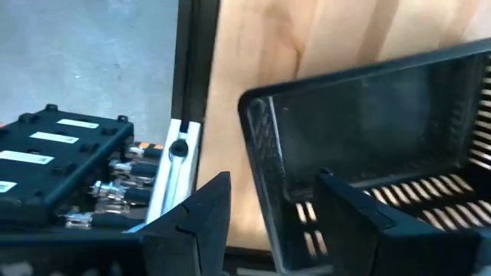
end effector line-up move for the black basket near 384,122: right by 79 millimetres, then up by 8 millimetres
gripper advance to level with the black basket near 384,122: 64 millimetres
